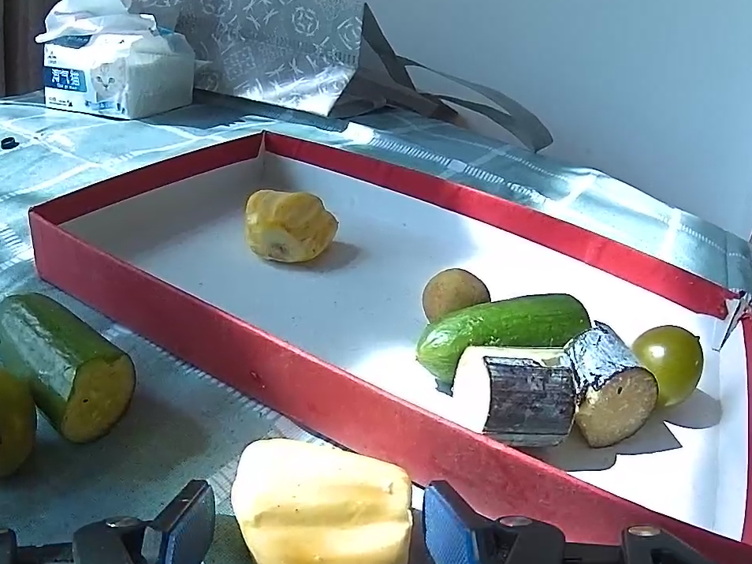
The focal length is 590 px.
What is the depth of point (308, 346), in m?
0.235
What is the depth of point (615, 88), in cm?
60.1
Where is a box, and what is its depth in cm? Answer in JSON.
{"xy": [353, 394], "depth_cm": 17.3}
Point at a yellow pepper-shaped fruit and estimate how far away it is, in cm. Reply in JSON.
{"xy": [287, 226], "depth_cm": 27.3}
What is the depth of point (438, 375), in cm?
21.5
